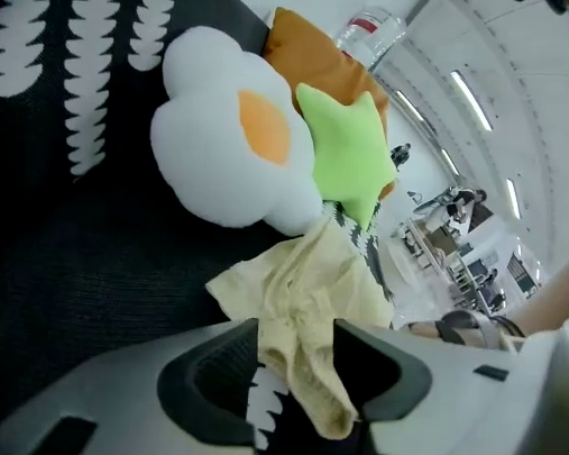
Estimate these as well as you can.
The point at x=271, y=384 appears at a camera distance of 4.5 inches.
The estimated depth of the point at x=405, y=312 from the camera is 44.2 inches.
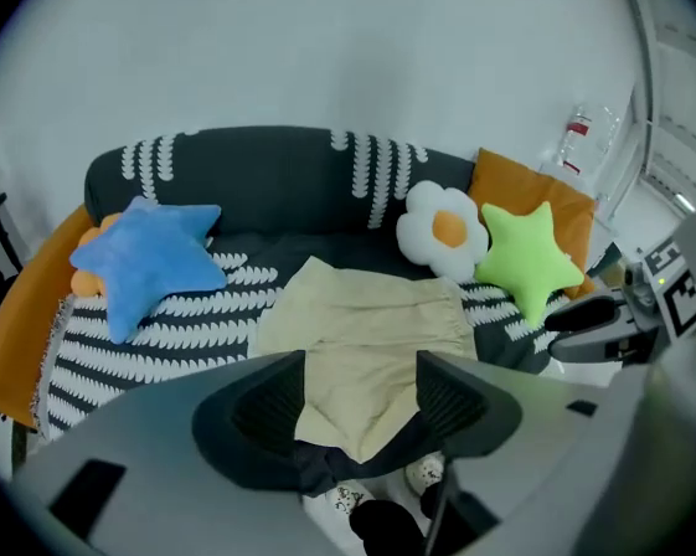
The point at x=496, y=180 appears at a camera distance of 18.9 inches.
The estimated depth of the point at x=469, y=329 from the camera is 13.9 inches.
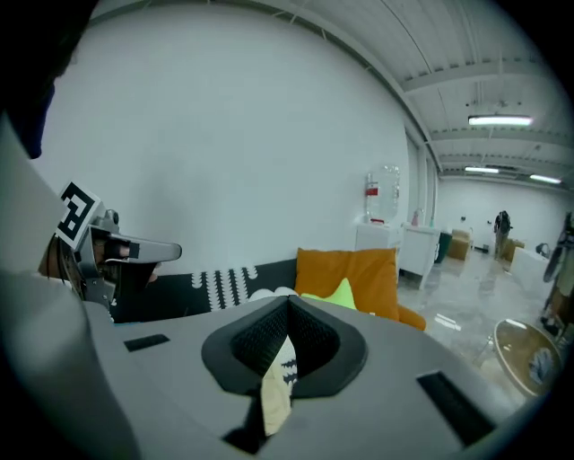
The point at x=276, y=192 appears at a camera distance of 27.3 inches.
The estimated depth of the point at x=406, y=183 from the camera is 60.1 inches.
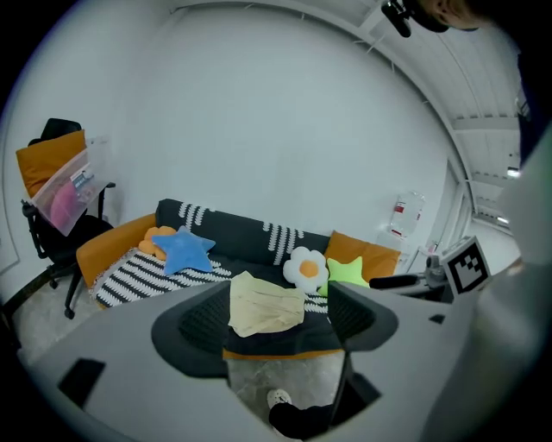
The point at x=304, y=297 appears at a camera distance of 25.2 inches.
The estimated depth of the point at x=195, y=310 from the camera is 2.0 inches.
